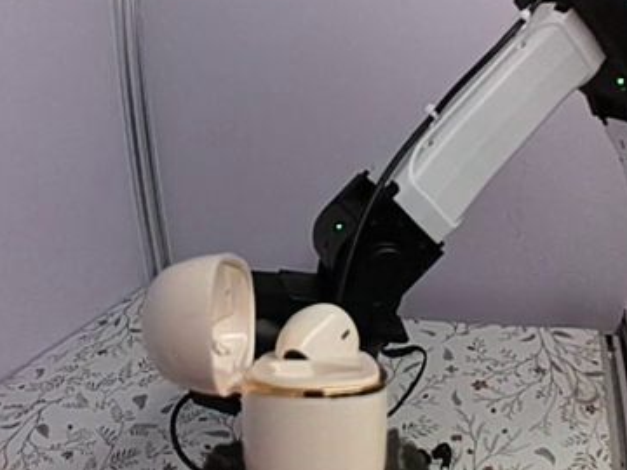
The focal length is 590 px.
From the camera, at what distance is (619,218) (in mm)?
708

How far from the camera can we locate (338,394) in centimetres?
8.0

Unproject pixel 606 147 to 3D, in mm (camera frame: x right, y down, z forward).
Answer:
(370, -104, 681)

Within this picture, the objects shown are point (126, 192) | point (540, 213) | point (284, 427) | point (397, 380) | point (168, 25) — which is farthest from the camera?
point (126, 192)

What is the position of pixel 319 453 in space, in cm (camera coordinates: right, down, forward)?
(0.1, 3.1, 8.0)

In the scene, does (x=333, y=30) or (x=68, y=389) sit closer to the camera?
(x=68, y=389)

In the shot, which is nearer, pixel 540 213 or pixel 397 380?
pixel 397 380

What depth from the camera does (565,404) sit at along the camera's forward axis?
578 millimetres

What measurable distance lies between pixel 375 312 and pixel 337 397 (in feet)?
0.991

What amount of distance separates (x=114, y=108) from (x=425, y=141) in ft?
2.115

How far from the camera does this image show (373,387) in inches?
3.27

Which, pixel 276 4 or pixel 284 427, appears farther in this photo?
pixel 276 4

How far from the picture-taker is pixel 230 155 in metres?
0.885

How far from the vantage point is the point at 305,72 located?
79.6 centimetres

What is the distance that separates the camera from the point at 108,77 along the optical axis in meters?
0.851

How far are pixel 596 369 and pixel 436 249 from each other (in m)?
0.381

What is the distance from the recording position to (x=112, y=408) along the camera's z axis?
2.094ft

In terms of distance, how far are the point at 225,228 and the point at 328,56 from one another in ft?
1.053

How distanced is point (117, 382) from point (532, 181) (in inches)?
22.84

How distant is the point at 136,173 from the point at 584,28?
0.744 m

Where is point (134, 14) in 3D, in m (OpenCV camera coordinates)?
(-0.282, -0.340, 0.856)

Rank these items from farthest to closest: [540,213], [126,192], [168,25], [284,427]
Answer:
[126,192] → [168,25] → [540,213] → [284,427]

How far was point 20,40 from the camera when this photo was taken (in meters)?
0.678
